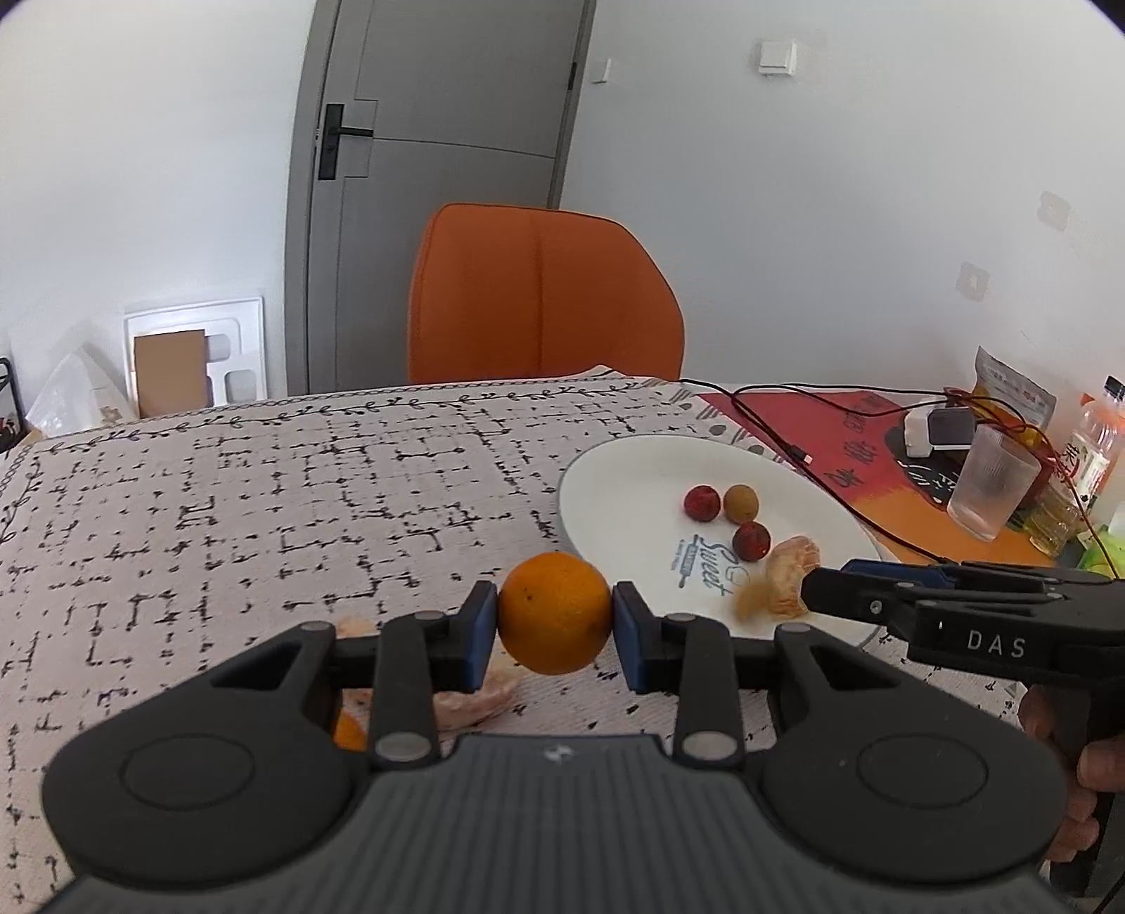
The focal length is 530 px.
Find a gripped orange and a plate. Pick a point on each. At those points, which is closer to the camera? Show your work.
Gripped orange: pixel (556, 614), depth ≈ 13.6 cm
Plate: pixel (623, 493), depth ≈ 33.5 cm
Depths: 13.6 < 33.5
Closer: gripped orange
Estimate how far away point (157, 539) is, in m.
0.238
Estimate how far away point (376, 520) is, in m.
0.293
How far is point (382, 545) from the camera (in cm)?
27.7
